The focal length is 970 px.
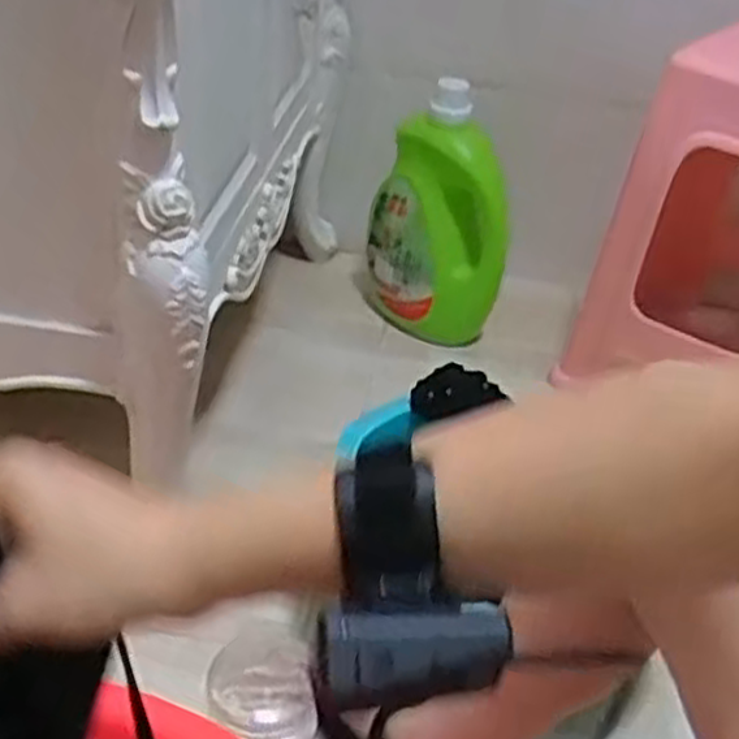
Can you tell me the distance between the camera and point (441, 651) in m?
0.341

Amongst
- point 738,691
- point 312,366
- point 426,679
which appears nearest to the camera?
point 426,679

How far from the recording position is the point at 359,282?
1.611 metres

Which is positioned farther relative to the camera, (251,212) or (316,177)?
(316,177)

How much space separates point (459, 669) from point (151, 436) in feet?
2.165

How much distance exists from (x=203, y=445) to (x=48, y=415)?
237 millimetres

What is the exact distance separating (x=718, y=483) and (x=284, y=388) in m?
1.041

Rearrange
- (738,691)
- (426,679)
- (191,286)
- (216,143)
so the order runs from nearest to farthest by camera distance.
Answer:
(426,679)
(738,691)
(191,286)
(216,143)

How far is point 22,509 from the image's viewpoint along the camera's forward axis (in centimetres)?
35.5

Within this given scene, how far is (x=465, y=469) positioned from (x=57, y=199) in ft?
1.883

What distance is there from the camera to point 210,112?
104.2 cm

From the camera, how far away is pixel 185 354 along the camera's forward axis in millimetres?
848

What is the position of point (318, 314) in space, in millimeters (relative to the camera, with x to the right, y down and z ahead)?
(-81, -88, 1544)

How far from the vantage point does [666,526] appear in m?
0.353

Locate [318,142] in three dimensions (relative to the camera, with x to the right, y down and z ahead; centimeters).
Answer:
(-7.9, -35.1, 150.4)

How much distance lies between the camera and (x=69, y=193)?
814mm

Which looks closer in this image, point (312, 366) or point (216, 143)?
point (216, 143)

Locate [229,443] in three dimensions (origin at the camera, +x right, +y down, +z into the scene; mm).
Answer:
(-172, 90, 1209)

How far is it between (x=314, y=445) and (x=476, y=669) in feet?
3.060

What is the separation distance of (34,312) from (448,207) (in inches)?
26.85

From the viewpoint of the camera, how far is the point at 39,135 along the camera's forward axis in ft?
2.582

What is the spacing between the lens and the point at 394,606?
0.347m

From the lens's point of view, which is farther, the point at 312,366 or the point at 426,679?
the point at 312,366
